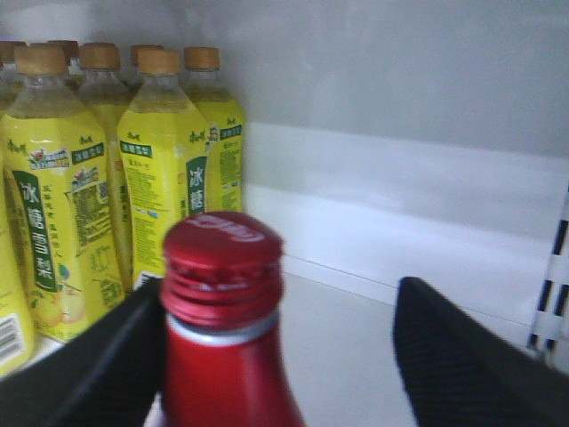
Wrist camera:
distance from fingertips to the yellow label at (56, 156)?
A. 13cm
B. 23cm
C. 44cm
B
